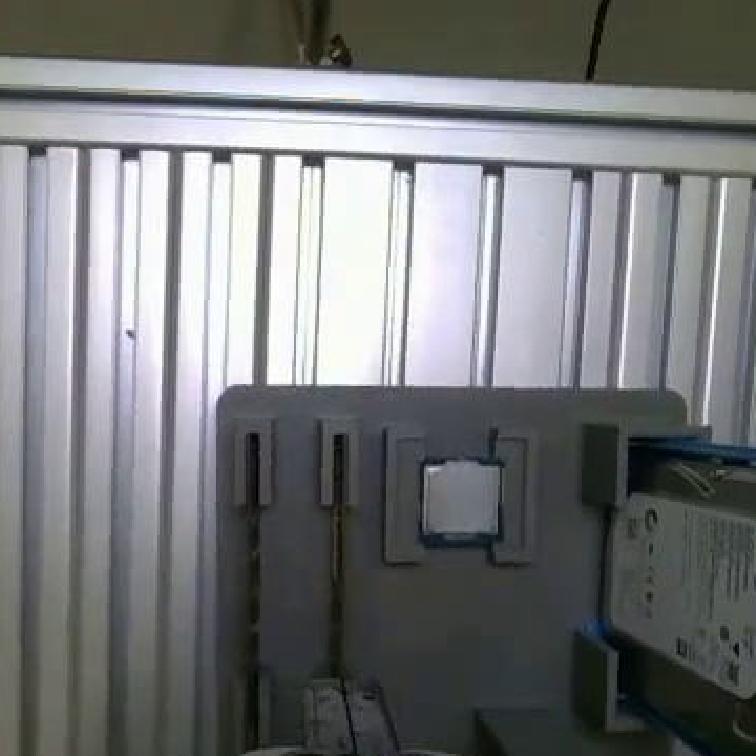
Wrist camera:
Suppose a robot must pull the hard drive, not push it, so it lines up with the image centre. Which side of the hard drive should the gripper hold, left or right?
left
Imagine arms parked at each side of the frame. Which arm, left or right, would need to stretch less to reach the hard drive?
right
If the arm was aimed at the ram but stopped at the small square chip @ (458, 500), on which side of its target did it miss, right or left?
right
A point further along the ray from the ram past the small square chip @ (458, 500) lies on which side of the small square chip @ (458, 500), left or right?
right
